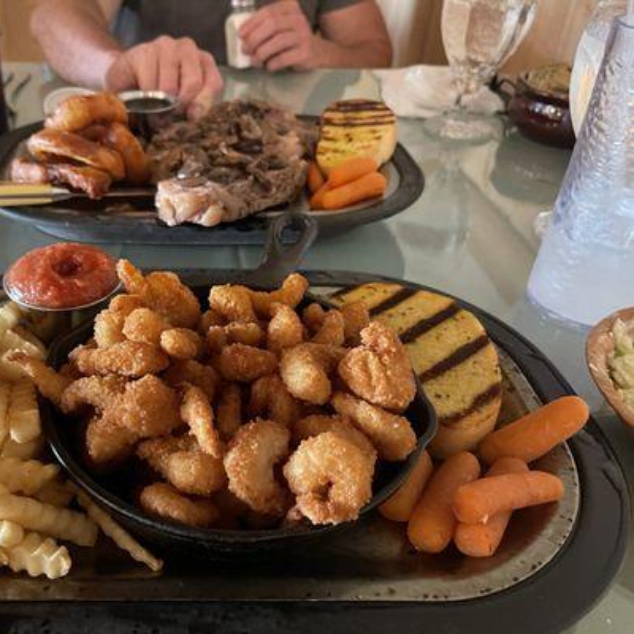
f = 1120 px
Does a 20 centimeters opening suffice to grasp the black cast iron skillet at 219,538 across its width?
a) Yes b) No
a)
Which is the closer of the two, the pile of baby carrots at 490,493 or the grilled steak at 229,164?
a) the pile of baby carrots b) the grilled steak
a)
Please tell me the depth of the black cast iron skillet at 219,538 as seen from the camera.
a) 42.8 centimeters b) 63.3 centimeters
a)
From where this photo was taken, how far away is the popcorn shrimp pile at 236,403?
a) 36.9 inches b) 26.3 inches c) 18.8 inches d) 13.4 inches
c)
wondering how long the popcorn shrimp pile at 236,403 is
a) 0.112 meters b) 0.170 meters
b)
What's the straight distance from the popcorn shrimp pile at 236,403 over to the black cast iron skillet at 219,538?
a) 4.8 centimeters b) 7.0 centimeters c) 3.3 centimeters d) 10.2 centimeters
b)
